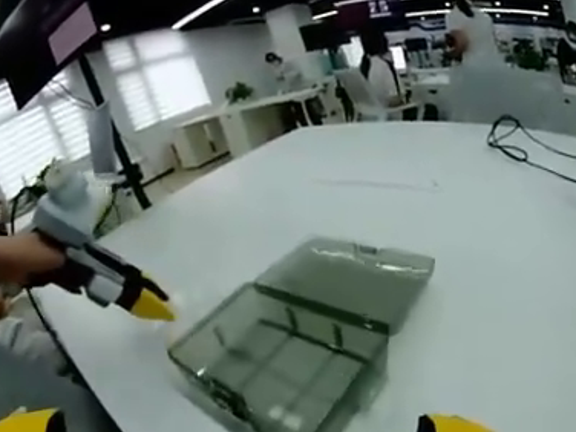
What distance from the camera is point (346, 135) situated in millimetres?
1058

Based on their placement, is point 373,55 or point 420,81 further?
point 420,81

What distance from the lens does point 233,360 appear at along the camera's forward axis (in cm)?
28.8

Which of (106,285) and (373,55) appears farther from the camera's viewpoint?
(373,55)

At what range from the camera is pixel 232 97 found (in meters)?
4.103

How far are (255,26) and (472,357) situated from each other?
22.677 feet

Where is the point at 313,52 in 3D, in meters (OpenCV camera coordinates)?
(0.371, -2.059, 3.707)

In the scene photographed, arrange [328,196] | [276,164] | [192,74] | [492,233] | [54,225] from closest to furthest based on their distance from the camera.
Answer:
1. [54,225]
2. [492,233]
3. [328,196]
4. [276,164]
5. [192,74]

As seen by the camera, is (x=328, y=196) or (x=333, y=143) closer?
(x=328, y=196)

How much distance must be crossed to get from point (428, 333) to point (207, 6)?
5.625m

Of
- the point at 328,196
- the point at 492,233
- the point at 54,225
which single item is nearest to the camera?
the point at 54,225

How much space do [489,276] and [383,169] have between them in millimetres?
404

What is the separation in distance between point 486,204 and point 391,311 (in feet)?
1.022

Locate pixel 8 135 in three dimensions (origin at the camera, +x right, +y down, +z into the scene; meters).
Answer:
(-3.692, -1.337, 3.122)

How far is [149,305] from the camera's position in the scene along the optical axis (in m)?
0.298

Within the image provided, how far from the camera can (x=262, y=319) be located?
335 millimetres

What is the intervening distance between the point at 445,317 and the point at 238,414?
0.689 ft

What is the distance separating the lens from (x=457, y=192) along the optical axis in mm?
511

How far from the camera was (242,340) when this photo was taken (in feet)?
1.019

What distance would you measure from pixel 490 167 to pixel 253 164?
668 millimetres

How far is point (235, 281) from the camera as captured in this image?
0.419 metres

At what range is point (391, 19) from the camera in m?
2.258

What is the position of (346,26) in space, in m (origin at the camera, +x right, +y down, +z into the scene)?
(0.555, -1.653, 2.441)
